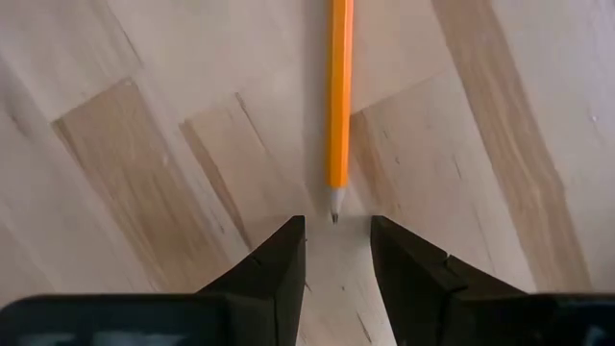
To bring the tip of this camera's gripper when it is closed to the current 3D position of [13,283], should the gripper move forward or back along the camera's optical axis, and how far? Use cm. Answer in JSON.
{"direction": "forward", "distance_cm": 2.0}

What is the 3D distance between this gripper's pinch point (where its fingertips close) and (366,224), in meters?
0.008

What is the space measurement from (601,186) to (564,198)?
0.011m

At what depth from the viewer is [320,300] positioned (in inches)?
4.77

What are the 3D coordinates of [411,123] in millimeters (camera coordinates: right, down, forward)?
(32, -16, 101)

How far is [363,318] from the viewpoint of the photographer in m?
0.122

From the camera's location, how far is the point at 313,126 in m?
0.103

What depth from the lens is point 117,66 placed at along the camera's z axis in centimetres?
10.3

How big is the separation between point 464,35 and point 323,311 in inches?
4.27

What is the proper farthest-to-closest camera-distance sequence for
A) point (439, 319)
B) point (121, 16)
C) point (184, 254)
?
point (184, 254), point (121, 16), point (439, 319)

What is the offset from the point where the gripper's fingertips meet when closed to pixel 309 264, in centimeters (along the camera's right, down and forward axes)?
(-1.2, 1.6, 0.8)

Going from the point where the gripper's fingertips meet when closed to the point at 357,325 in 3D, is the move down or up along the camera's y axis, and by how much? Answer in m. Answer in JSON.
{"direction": "down", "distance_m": 0.042}

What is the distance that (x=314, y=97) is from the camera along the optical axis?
3.98 inches

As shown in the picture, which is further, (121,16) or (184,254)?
(184,254)

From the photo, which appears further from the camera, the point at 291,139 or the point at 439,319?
the point at 291,139

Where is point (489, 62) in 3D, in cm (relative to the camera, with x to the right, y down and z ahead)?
(5.3, -3.4, 9.4)

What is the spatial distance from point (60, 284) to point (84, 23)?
103 millimetres

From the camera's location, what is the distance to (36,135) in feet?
0.365

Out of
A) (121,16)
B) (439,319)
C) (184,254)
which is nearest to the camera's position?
(439,319)

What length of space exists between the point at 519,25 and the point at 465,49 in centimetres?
1.6

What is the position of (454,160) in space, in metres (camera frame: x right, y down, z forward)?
(0.046, -0.004, 0.103)

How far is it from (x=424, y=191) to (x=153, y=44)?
102 mm

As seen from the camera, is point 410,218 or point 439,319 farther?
point 410,218

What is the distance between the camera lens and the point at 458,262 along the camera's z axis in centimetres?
7.1

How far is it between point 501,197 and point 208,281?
112mm

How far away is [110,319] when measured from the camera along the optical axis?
3.5cm

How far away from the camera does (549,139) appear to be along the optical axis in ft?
0.325
